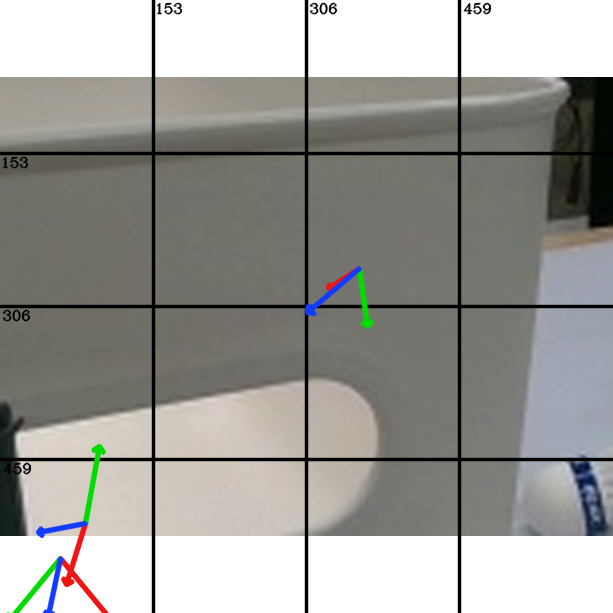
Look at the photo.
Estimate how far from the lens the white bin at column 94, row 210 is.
103 millimetres
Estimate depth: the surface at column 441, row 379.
133 millimetres
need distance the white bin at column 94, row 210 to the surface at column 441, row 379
61 millimetres
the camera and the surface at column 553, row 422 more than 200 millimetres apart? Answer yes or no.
yes
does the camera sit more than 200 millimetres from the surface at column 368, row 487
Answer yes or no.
no
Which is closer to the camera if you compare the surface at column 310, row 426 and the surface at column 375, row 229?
the surface at column 375, row 229
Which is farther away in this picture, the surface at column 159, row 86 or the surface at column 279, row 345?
the surface at column 159, row 86
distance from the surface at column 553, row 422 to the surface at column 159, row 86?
210 millimetres
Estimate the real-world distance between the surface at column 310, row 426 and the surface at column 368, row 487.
168 millimetres
